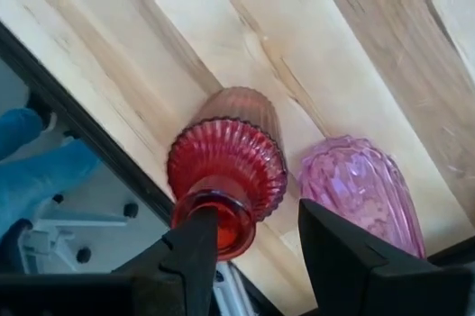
Question: If a function returns true when its first argument is farther from the camera, does `check(the ribbed pink vase @ (x=350, y=176), the red vase @ (x=226, y=161))` return true?
Answer: yes

Question: Would a hand coming straight in from the right edge of the frame pass the ribbed pink vase @ (x=350, y=176)'s horizontal position before reaching the red vase @ (x=226, y=161)'s?
Answer: yes

Question: Looking at this photo, which side of the red vase @ (x=226, y=161) holds the ribbed pink vase @ (x=350, y=176), left or right?
Answer: right

Question: If the camera focused exactly on the ribbed pink vase @ (x=350, y=176), would the red vase @ (x=226, y=161) be blurred because it lies behind the focus or in front of the focus?
Answer: in front of the focus

